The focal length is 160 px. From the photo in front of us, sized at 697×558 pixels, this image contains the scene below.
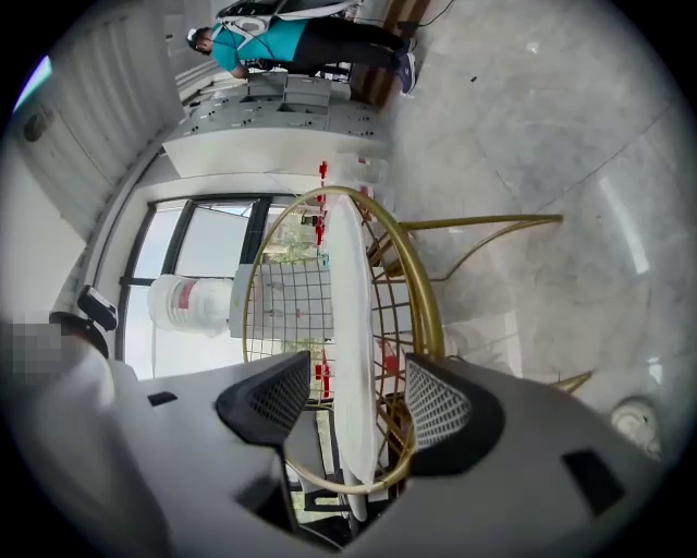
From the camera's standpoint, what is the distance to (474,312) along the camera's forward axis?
0.49m

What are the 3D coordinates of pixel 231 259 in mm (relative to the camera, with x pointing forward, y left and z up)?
(1284, 1099, 135)

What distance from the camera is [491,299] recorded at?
16.99 inches

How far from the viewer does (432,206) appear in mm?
672

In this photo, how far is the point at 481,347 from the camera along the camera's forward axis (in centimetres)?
44.5

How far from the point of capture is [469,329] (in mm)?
502

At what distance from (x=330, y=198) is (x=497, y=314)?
1.00 metres

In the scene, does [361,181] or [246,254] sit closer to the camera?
[361,181]

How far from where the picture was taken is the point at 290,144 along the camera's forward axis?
962 mm

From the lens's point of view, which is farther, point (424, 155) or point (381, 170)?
point (381, 170)

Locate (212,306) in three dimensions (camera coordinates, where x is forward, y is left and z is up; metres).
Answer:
(0.551, 0.577, -0.131)

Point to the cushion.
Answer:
[346, 316]

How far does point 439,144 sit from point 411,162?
0.23 m

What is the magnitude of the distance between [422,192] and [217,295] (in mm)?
1052

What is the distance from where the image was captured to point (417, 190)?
30.39 inches

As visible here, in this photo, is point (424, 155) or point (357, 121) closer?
point (424, 155)

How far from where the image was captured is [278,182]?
50.34 inches

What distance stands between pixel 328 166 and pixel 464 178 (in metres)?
0.90
